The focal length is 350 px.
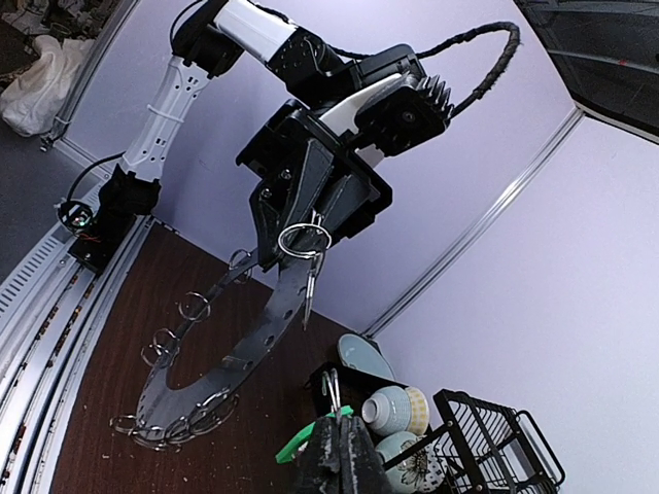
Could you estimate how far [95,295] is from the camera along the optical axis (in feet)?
1.439

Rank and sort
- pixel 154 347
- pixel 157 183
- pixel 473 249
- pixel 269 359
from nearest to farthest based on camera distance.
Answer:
pixel 154 347, pixel 157 183, pixel 269 359, pixel 473 249

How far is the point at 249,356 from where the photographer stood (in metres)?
0.115

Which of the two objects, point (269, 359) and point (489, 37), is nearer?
point (269, 359)

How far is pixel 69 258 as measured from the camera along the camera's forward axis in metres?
0.438

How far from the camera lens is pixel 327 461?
0.068m

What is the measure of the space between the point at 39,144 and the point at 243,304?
0.573 metres

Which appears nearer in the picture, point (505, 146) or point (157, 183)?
point (157, 183)

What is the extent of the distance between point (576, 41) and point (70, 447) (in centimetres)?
363.1

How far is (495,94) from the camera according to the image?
0.751 metres

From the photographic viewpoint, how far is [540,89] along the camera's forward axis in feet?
2.488

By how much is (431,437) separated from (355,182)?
13.97 inches

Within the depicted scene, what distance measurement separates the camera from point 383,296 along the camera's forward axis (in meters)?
1.006

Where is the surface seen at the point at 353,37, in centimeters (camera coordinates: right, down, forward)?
(4.1, -42.8, 63.6)

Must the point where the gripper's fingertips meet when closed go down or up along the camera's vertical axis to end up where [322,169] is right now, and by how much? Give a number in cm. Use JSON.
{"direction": "up", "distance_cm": 9.8}

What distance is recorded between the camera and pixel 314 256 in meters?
0.144

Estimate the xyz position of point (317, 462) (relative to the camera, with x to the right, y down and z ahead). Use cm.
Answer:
(-0.4, 4.9, 6.7)

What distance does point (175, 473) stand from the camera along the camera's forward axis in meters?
0.328

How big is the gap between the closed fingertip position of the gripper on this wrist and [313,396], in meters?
0.567

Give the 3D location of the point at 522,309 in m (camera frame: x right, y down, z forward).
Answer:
(0.432, 0.149, 0.710)

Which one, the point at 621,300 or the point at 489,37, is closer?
the point at 621,300

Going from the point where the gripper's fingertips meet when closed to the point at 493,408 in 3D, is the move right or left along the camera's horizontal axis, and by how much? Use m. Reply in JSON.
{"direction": "right", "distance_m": 0.280}

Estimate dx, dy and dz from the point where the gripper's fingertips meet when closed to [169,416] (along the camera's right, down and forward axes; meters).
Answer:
(-0.068, 0.015, 0.026)

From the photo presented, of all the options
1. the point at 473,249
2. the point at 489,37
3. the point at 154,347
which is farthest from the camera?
the point at 473,249

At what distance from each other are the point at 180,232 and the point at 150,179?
315 millimetres

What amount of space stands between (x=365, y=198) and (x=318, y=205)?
0.108ft

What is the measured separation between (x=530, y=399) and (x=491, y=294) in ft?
0.957
